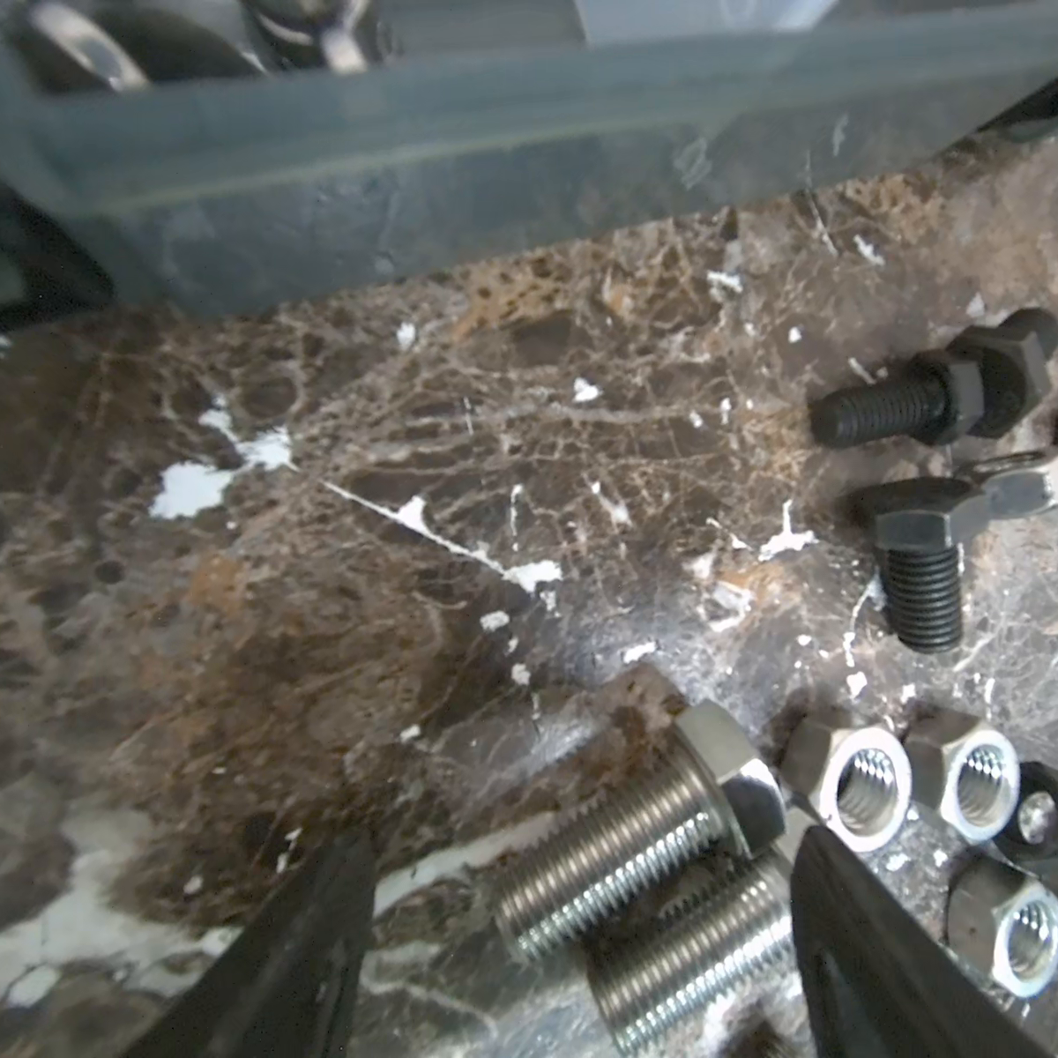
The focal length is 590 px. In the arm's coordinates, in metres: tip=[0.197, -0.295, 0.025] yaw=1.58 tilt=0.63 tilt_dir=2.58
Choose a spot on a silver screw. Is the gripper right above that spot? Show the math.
Silver screw: at (711, 795)
Going straight down, the gripper lands at: (568, 851)
Gap right in the image ~ 0.022 m
Gap up in the image ~ 0.009 m
Image right, in the arm's axes = (cos(yaw), sin(yaw)) = (cos(1.58), sin(1.58)) = (-0.009, 1.000)
Image up, in the arm's axes = (-sin(yaw), cos(yaw)) = (-1.000, -0.009)
Move = gap right * image right + gap up * image up = 0.022 * (-0.009, 1.000) + 0.009 * (-1.000, -0.009) = (-0.009, 0.022) m
Goal = tip + move = (0.197, -0.295) + (-0.009, 0.022) = (0.188, -0.273) m
Distance to move = sqrt((-0.009)**2 + 0.022**2) = 0.024 m
Lined up (within 0.02 m)? 0.024 >= 0.02, so no
